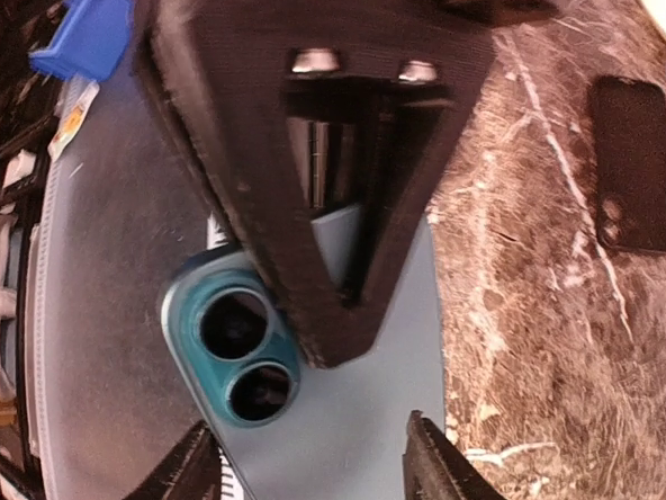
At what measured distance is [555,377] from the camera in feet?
0.806

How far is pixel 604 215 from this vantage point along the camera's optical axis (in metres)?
0.249

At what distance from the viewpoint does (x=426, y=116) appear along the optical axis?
7.2cm

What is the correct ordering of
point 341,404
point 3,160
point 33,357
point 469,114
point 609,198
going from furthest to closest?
point 3,160
point 33,357
point 609,198
point 341,404
point 469,114

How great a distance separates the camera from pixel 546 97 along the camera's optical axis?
0.908 feet

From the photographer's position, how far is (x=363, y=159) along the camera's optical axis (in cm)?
8.3

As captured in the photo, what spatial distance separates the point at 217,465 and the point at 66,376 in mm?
487

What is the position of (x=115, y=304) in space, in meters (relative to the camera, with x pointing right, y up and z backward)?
(-0.255, -0.066, -0.402)

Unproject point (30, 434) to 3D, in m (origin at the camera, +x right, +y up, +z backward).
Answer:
(-0.497, -0.312, -0.452)

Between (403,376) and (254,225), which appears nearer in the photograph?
(254,225)

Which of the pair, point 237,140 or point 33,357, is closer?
point 237,140

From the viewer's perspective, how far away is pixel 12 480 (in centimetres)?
43.9

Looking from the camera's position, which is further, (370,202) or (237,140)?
(370,202)

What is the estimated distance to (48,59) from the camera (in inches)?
16.52

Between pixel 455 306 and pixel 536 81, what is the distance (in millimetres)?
205

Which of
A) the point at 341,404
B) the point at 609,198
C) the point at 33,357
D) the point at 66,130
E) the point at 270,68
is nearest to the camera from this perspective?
the point at 270,68

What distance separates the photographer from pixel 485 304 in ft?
0.899

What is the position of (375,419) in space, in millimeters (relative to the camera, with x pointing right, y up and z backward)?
(12, -48, -102)

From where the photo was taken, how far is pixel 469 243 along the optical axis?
28.5 cm

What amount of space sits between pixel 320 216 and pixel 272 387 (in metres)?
0.040

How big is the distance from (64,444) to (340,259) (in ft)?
1.903

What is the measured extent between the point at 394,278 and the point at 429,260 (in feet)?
0.066

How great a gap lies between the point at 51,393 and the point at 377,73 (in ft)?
2.025
